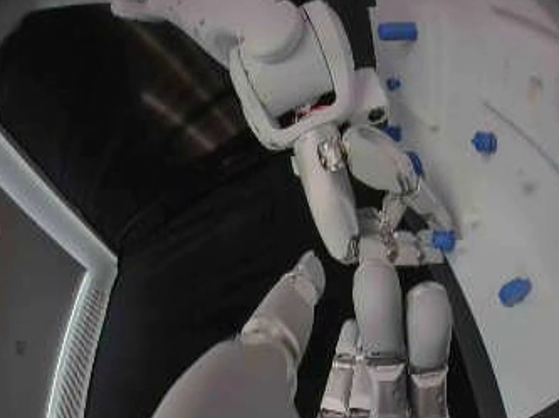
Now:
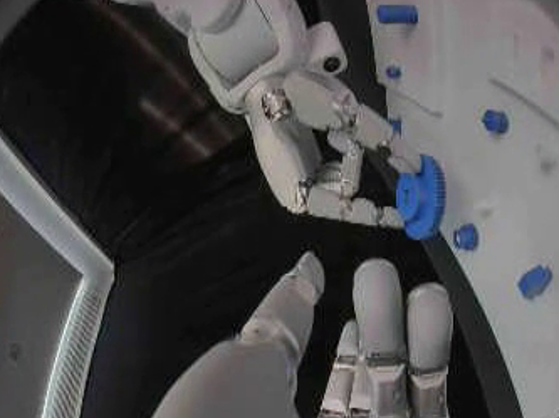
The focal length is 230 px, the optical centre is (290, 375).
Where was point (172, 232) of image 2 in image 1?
[174, 227]
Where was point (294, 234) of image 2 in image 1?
[294, 230]
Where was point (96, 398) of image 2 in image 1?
[100, 392]
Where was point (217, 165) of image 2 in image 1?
[219, 158]
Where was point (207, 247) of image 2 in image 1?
[209, 242]
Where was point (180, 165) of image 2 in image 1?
[182, 160]
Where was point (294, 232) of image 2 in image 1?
[294, 228]
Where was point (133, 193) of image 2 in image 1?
[135, 189]
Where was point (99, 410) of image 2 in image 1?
[104, 403]
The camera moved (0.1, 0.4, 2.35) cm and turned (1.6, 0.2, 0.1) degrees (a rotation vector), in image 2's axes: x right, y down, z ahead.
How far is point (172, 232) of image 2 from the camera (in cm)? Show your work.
Match in image 1: (174, 227)
Lens distortion: too large to triangulate
Depth ≈ 129.8 cm
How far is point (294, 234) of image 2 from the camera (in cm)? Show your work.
Match in image 1: (294, 230)
Lens distortion: too large to triangulate
Depth ≈ 93.4 cm
